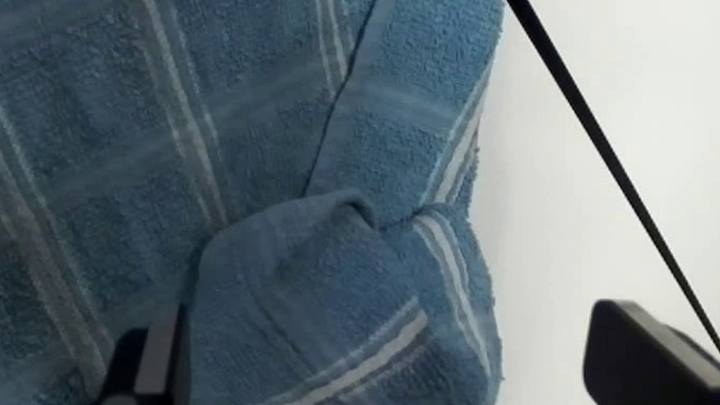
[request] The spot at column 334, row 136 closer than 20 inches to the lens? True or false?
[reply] True
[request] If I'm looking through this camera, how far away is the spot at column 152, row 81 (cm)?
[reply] Depth: 20.7 centimetres.
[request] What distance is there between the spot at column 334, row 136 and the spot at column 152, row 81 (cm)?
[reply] Roughly 6.6 centimetres in a straight line.
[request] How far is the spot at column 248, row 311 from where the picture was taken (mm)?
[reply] The depth is 217 millimetres.
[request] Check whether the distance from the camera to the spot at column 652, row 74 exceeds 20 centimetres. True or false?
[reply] True
